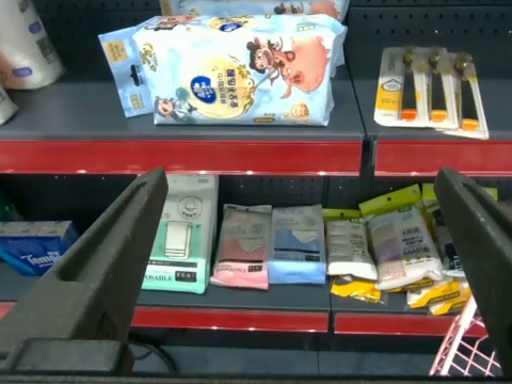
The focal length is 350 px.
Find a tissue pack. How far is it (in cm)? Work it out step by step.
Location: (238, 69)
Endpoints: (143, 69), (333, 69)
Apparent size = 333 - 143 = 190 px
Real size ~ 19.2 cm
Depth = focal length * real size / apparent size = 350 * 19.2 / 190 = 35.4 cm
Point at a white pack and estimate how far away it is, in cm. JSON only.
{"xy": [350, 260], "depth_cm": 69.4}
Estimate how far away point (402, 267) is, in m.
0.67
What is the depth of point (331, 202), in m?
0.82
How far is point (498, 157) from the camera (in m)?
0.38
